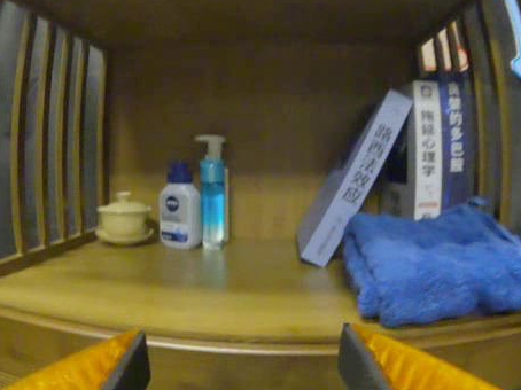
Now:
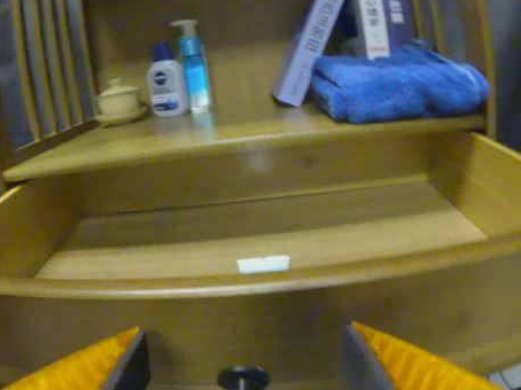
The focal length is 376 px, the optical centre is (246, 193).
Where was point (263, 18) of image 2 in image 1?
[300, 142]
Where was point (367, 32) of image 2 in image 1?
[419, 182]
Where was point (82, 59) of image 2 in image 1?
[92, 158]
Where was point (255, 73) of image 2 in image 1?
[281, 209]
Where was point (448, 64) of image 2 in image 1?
[513, 245]
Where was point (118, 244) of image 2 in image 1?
out of view
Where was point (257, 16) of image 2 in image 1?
[294, 138]
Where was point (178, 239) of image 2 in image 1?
out of view
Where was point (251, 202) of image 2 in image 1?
hidden
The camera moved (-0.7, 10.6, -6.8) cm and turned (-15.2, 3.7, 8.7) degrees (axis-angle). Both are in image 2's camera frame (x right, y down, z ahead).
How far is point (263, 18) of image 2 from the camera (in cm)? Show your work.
Match in image 1: (300, 142)
Lens distortion: too large to triangulate
Estimated depth ~ 61.3 cm
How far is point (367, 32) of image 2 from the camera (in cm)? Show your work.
Match in image 1: (419, 182)
Lens distortion: too large to triangulate
Estimated depth ~ 46.7 cm
